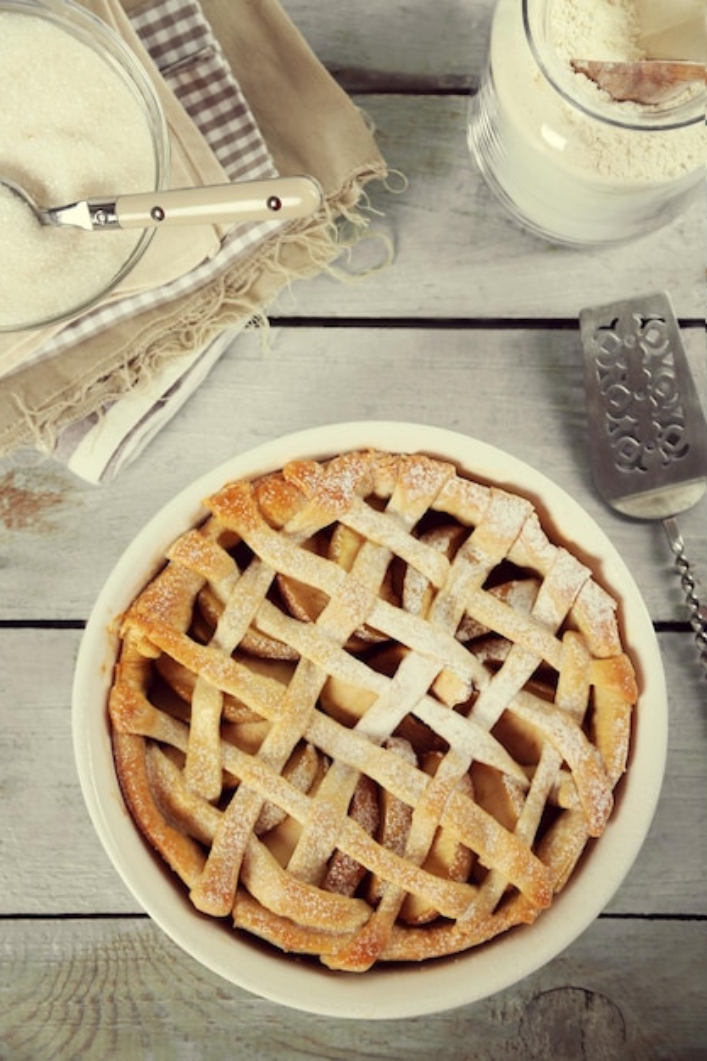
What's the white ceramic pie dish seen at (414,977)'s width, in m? 0.271m
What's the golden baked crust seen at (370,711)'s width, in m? 0.234m
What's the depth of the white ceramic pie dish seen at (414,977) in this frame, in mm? 785mm
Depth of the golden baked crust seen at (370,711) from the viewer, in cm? 78.2cm
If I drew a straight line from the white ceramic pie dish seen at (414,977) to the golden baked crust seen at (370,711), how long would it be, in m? 0.123m
